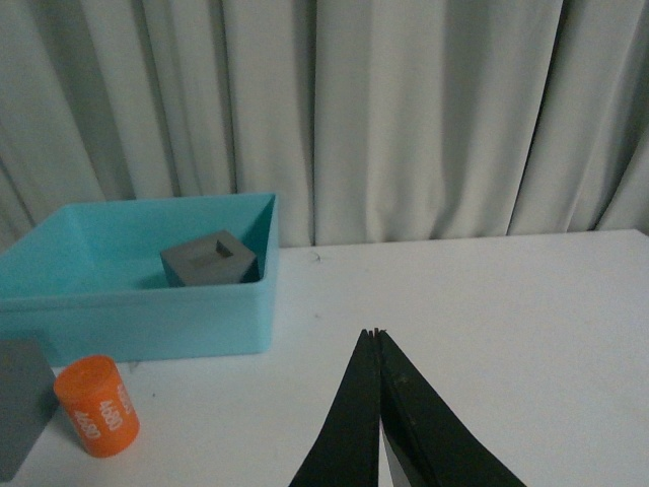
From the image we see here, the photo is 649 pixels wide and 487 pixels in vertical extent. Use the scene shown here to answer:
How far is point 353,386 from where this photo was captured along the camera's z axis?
7.7 cm

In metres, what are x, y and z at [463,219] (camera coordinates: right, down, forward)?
(0.223, -0.046, 0.648)

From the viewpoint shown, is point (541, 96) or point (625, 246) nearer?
point (541, 96)

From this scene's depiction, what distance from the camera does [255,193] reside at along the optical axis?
23.65 inches

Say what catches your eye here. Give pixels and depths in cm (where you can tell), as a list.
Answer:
- box (152, 319)
- cylinder (95, 407): 32.9 cm

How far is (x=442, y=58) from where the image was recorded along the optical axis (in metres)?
0.52

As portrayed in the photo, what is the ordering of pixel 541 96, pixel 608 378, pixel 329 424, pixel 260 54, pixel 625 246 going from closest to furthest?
pixel 329 424
pixel 608 378
pixel 260 54
pixel 541 96
pixel 625 246

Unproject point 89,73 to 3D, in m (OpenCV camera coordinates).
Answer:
(-0.311, -0.231, 0.529)

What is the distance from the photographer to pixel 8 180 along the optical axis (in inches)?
23.11

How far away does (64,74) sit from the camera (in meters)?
0.53

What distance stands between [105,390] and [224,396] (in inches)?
4.66

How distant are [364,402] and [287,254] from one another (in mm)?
575

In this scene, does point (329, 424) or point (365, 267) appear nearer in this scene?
point (329, 424)

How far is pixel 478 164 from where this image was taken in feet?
1.93

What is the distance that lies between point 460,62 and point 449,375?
1.289ft

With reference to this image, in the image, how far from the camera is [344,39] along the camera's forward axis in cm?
47.6

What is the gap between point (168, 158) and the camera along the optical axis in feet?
1.92

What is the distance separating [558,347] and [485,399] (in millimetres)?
127
